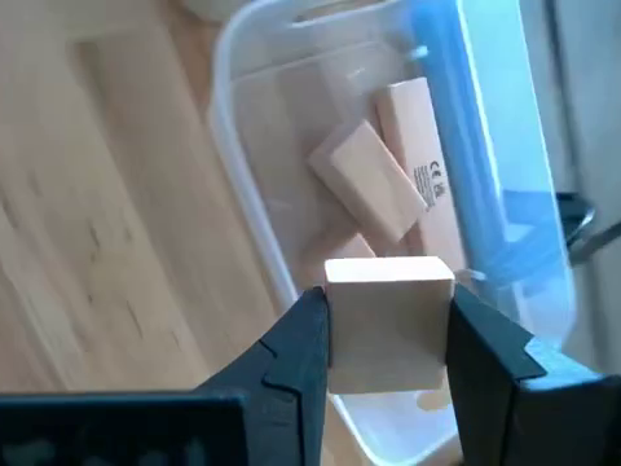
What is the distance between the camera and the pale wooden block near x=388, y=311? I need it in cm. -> The depth is 10.0 centimetres.
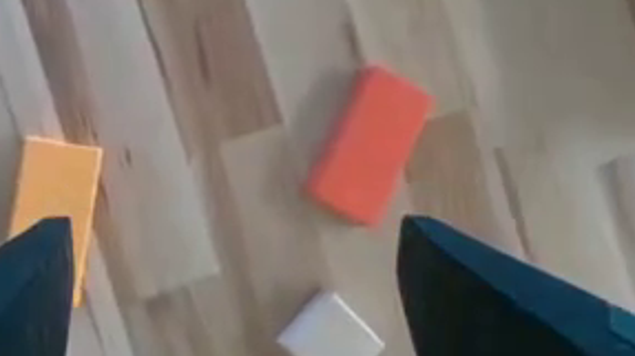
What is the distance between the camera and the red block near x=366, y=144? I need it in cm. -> The depth is 30.0 centimetres.
